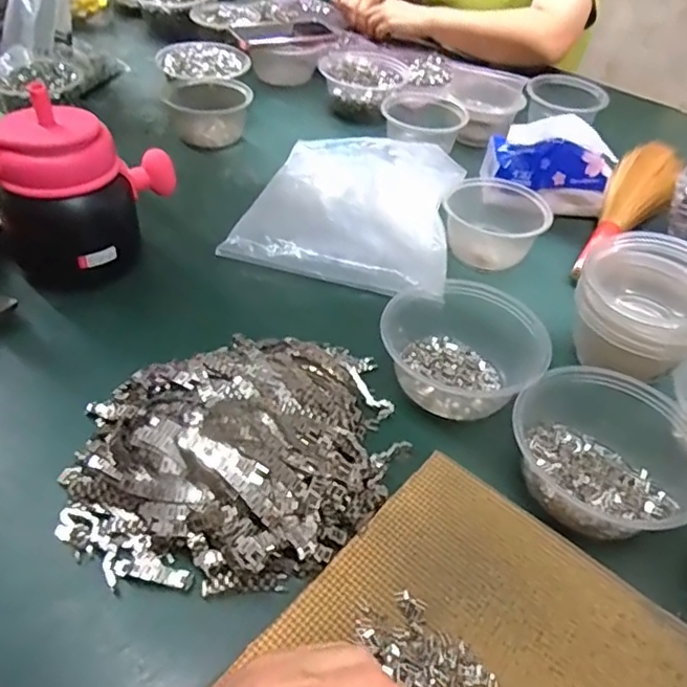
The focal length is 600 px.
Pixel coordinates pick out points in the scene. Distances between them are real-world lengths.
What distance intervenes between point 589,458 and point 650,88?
165.7 cm

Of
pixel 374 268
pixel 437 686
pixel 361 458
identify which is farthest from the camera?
pixel 374 268

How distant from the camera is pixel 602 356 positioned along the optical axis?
53.5cm

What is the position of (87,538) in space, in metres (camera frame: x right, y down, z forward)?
(-0.167, 0.127, 0.392)

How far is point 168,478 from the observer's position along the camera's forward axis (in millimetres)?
399

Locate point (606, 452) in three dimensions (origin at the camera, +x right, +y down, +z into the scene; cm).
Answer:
(21.1, 8.8, 48.0)

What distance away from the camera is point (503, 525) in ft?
1.376

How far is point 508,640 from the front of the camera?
14.53 inches

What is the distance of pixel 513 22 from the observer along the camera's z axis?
97.8cm

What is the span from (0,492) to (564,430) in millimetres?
420

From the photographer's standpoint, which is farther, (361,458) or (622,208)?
(622,208)

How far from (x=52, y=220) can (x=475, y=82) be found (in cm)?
60.8

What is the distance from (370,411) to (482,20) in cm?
81.5

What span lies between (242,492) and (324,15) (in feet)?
3.674

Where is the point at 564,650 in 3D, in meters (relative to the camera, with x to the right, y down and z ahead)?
(0.135, 0.187, 0.366)

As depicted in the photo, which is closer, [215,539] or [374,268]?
[215,539]

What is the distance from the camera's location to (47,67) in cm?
77.3

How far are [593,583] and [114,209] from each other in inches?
19.81

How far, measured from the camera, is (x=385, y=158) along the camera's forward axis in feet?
2.382

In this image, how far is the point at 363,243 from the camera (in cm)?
63.7

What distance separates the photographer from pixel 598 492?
428 millimetres

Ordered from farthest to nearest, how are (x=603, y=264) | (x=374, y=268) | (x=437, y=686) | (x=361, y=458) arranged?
(x=374, y=268) → (x=603, y=264) → (x=361, y=458) → (x=437, y=686)

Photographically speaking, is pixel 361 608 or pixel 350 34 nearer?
pixel 361 608
